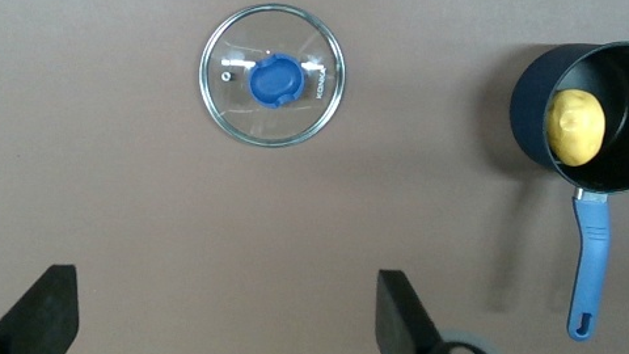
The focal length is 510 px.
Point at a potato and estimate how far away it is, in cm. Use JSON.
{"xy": [573, 127], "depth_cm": 56.2}
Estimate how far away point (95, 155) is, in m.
0.618
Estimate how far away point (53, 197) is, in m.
0.624
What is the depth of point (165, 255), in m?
0.641
